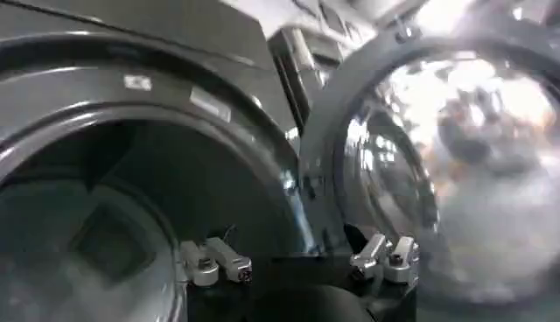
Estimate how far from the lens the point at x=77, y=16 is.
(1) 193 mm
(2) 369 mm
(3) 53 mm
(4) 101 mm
(2)
